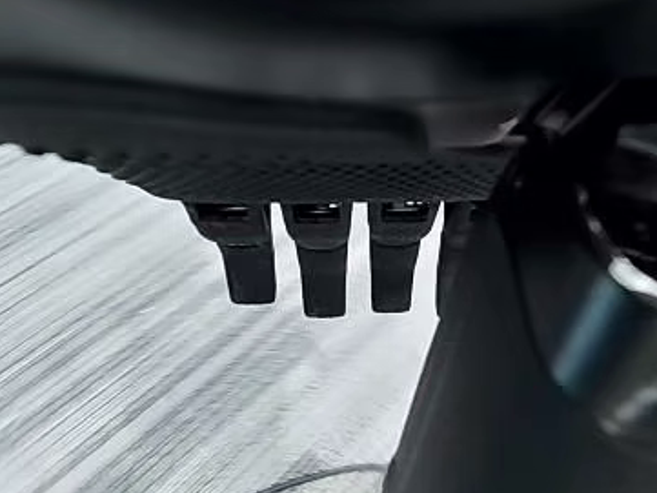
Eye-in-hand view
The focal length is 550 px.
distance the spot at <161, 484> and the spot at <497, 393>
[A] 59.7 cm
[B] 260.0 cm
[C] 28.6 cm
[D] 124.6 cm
[A] 59.7 cm
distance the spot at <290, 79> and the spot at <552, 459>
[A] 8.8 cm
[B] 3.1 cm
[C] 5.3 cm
[C] 5.3 cm
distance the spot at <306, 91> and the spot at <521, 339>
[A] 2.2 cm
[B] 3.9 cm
[B] 3.9 cm
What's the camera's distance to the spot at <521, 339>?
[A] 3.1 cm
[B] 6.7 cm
[B] 6.7 cm
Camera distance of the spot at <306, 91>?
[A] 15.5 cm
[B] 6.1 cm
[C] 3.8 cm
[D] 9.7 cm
[B] 6.1 cm
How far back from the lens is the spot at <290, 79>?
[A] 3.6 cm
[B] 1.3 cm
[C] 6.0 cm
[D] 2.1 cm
[C] 6.0 cm
